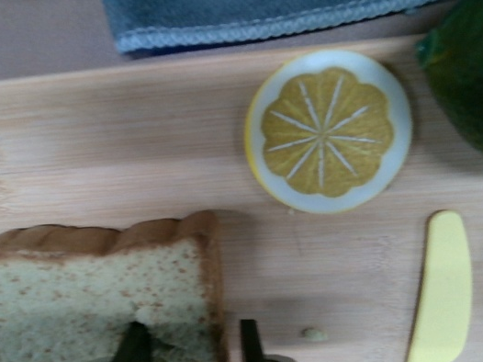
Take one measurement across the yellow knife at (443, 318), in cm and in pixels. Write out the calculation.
True size ≈ 2.3 cm
Endpoints: (416, 314), (468, 323)
Size in pixels = √((468 - 416)² + (323 - 314)²) = 53 px
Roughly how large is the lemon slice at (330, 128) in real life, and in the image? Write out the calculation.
True size ≈ 5.7 cm
Endpoints: (268, 191), (388, 71)
Size in pixels = √((388 - 268)² + (191 - 71)²) = 170 px
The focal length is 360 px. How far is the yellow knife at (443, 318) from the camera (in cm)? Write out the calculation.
Distance from the camera = focal length × true size / size in pixels = 360 × 2.3 / 53 = 15.6 cm
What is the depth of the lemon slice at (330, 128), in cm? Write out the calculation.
Distance from the camera = focal length × true size / size in pixels = 360 × 5.7 / 170 = 12.1 cm
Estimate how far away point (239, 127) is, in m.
0.132
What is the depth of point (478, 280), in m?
0.146
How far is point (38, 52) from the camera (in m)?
0.138
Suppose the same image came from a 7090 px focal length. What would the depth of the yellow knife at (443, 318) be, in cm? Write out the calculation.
Distance from the camera = focal length × true size / size in pixels = 7090 × 2.3 / 53 = 307.7 cm
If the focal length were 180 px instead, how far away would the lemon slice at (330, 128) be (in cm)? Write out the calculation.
Distance from the camera = focal length × true size / size in pixels = 180 × 5.7 / 170 = 6.0 cm
